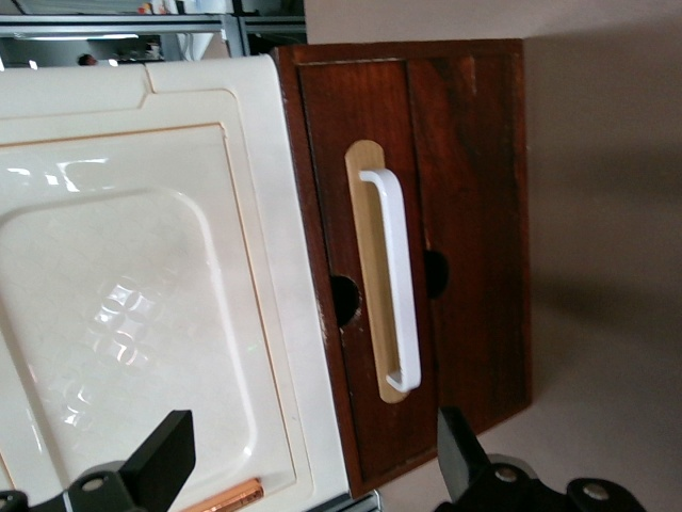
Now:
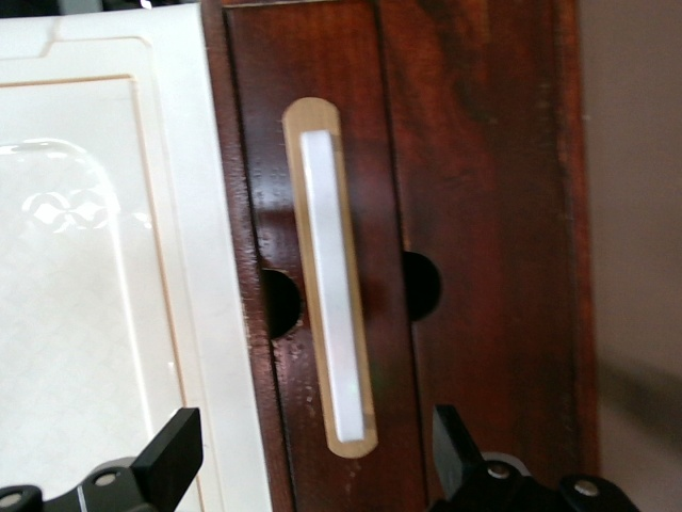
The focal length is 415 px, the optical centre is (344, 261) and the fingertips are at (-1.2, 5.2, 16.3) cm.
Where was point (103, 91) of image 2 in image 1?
[197, 138]
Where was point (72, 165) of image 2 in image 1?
[173, 206]
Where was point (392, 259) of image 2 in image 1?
[418, 257]
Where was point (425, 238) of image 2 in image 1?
[439, 239]
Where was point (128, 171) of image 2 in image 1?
[222, 207]
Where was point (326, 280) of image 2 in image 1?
[397, 282]
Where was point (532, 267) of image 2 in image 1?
[499, 251]
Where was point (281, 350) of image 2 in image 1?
[346, 335]
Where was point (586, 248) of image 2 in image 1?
[527, 234]
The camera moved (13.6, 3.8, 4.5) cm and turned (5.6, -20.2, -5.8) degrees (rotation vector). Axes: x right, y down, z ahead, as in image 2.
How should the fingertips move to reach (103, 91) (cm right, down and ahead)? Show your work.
Same point in image 1: (197, 138)
Lens distortion: small
Without the rotation = (197, 138) rotated by (-5.6, 20.2, 5.8) degrees = (360, 181)
Disparity in x = 360 − 103 = 257 px
Pixels from centre = 360 − 344 = 16 px
Depth = (focal length × move right − pixels from centre × move ahead) / disparity = (415 × 13.6 − 16 × 4.5) / 257 = (5644 − 72) / 257 = 5572 / 257 = 21.7 cm
Right of the camera = (x − centre x) × depth / focal length = (103 − 344) × 21.7 / 415 = -12.6 cm
Down from the camera = (y − centre y) × depth / focal length = (91 − 261) × 21.7 / 415 = -8.9 cm
From the fingertips = (right, down, depth) − fingertips = (-12.6, -8.9, 21.7) − (-1.2, 5.2, 16.3) = (-11.4, -14.1, 5.4) cm
If I closed now, would that point be between the fingertips? no
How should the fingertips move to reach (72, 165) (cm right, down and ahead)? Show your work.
Same point in image 1: (173, 206)
Lens distortion: small
Without the rotation = (173, 206) rotated by (-5.6, 20.2, 5.8) degrees = (333, 241)
Disparity in x = 333 − 72 = 261 px
Pixels from centre = 333 − 344 = -11 px
Depth = (focal length × move right − pixels from centre × move ahead) / disparity = (415 × 13.6 − (-11) × 4.5) / 261 = (5644 − (-49.5)) / 261 = 5693.5 / 261 = 21.8 cm
Right of the camera = (x − centre x) × depth / focal length = (72 − 344) × 21.8 / 415 = -14.3 cm
Down from the camera = (y − centre y) × depth / focal length = (165 − 261) × 21.8 / 415 = -5.0 cm
From the fingertips = (right, down, depth) − fingertips = (-14.3, -5.0, 21.8) − (-1.2, 5.2, 16.3) = (-13.1, -10.2, 5.5) cm
If I closed now, would that point be between the fingertips? no
